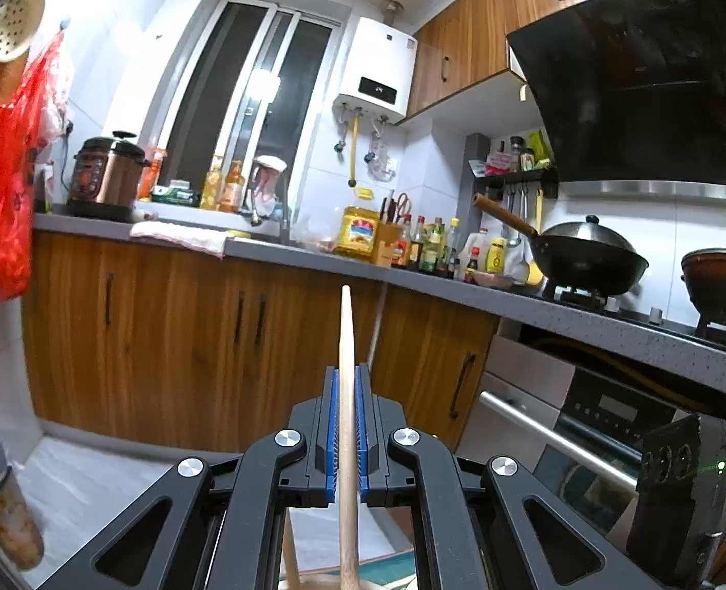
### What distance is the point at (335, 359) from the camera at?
99.1 cm.

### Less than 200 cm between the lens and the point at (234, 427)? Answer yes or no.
Yes.

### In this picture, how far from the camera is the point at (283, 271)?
87.8 cm.

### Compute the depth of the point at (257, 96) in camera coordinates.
136.3 cm.

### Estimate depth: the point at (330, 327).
96.6 cm.

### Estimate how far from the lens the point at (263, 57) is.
131.3 cm.

